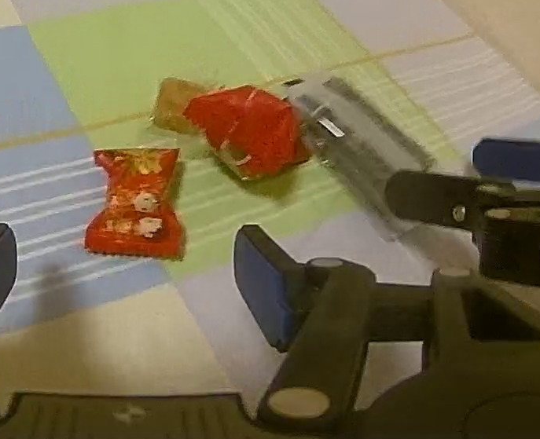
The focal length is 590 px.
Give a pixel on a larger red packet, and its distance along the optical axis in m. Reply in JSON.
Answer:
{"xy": [251, 130], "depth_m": 0.212}

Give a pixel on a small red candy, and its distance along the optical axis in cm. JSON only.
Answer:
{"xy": [136, 201], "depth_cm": 20.1}

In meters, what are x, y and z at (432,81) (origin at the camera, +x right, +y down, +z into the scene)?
(0.099, -0.077, 0.334)

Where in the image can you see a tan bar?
(170,104)

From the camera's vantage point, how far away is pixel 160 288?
0.672 feet

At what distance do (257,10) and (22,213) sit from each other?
0.185 meters

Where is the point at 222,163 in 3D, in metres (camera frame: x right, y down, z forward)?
(-0.020, -0.023, 0.246)

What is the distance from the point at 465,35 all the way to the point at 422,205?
215 mm

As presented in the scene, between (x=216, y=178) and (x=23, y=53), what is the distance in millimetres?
106

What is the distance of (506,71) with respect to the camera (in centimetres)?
37.2

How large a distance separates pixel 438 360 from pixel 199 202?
164 mm

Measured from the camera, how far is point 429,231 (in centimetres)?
26.6

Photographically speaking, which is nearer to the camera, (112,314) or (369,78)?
(112,314)

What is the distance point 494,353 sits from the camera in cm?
7.7

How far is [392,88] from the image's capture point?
12.47 inches

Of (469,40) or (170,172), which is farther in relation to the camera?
(469,40)

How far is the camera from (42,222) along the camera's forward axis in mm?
201

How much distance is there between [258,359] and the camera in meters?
0.203

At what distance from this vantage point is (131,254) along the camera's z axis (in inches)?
8.03

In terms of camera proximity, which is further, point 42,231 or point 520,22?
point 520,22
